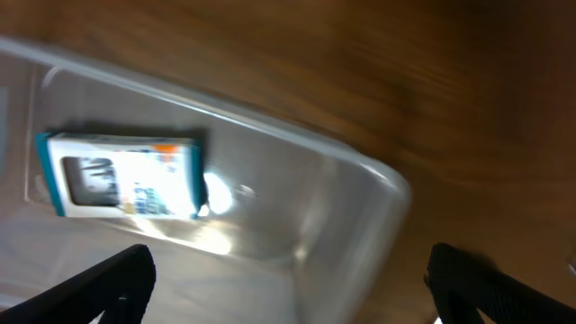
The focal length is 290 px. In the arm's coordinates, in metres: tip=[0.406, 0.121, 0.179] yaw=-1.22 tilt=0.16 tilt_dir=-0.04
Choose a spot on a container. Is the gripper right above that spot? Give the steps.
Container: pixel (273, 261)
Where the gripper would land: (274, 141)
Gap right in the picture ≈ -0.002 m
Gap up in the picture ≈ -0.137 m
Picture right, in the arm's axes = (cos(yaw), sin(yaw)) = (cos(-1.22), sin(-1.22)) = (0.344, -0.939)
Picture up, in the arm's axes = (-sin(yaw), cos(yaw)) = (0.939, 0.344)
Move = gap right × picture right + gap up × picture up = -0.002 × (0.344, -0.939) + (-0.137) × (0.939, 0.344) = (-0.129, -0.045) m
New position = tip + move = (0.406, 0.121) + (-0.129, -0.045) = (0.277, 0.076) m
Distance to move = √((-0.129)² + (-0.045)²) = 0.137 m
Lined up (within 0.02 m)? 0.137 ≥ 0.02, so no
